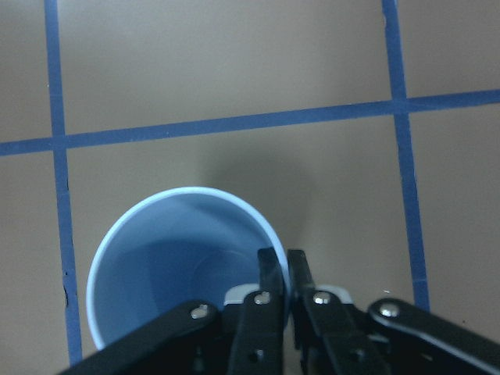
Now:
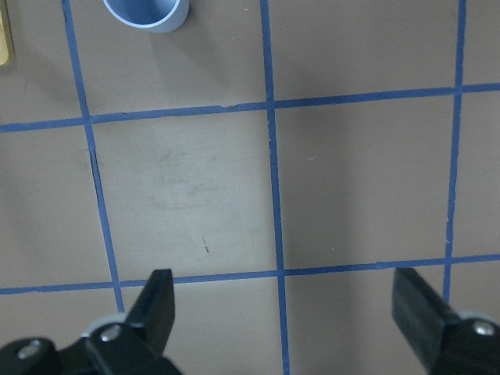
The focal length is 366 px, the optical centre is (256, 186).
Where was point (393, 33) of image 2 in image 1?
out of view
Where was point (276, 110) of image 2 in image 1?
out of view
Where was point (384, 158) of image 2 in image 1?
out of view
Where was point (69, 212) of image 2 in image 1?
out of view
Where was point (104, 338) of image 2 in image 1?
on the gripper
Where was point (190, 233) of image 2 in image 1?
out of view
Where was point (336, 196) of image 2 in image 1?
out of view
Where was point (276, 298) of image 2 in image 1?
out of view
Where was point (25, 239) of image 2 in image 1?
out of view
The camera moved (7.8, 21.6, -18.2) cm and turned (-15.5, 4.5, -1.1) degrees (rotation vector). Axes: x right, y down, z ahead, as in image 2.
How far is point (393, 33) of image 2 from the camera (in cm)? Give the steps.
In image 1: out of view, so can't triangulate
Depth ~ 45.0 cm
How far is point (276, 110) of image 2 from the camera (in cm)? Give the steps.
In image 1: out of view, so can't triangulate
Depth ~ 47.1 cm
